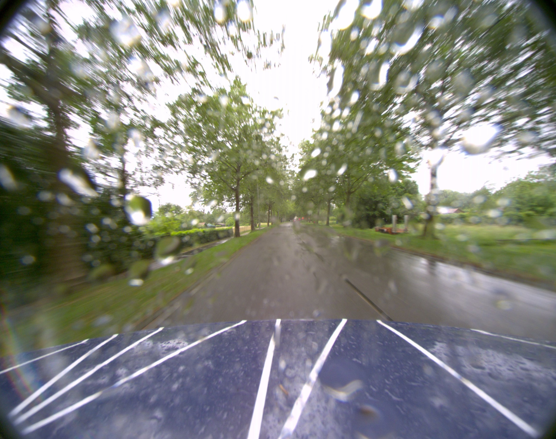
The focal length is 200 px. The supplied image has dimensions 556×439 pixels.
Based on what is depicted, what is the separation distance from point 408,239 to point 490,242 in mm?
7988

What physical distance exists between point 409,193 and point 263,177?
27311 mm

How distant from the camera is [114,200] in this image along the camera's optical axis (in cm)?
1191

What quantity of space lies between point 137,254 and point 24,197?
964 centimetres

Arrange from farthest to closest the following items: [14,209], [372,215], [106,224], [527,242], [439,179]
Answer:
[372,215]
[527,242]
[106,224]
[439,179]
[14,209]

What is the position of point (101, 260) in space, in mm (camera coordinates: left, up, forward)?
(9358, -2078, 10319)

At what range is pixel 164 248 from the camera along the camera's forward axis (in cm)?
1854

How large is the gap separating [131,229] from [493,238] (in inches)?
1041

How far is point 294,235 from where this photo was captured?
800 inches

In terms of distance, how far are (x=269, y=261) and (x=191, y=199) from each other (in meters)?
68.2

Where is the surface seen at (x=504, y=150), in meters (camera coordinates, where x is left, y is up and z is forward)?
(-14.03, 4.41, 12.17)

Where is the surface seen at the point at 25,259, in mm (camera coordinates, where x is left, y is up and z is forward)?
(9443, -1405, 7259)

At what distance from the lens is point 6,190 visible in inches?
257

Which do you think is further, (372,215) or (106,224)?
(372,215)

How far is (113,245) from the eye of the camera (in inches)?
441

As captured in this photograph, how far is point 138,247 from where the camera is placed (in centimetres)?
1521

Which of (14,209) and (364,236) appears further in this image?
(364,236)

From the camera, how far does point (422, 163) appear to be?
15.8 metres

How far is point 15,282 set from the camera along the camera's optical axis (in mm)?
6952

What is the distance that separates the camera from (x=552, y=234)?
46.6 ft

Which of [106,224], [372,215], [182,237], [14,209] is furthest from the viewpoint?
[372,215]

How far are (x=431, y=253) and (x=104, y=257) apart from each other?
15.7 meters

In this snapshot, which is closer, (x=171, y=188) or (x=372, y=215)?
(x=171, y=188)
